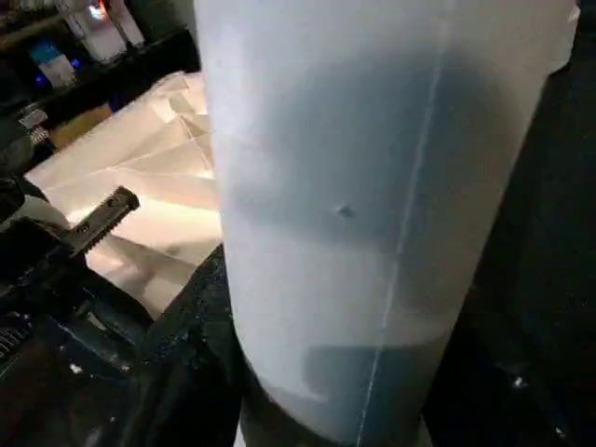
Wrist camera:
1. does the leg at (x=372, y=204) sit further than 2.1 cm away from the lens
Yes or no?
yes
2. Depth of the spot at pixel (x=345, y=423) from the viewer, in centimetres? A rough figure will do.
7 cm
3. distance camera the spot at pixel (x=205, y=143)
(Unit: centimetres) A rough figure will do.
43 cm
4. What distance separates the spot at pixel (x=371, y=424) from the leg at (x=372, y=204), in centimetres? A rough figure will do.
5 cm
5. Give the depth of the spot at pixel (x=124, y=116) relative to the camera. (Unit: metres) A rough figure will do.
0.53 m
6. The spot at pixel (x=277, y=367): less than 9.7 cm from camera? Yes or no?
yes
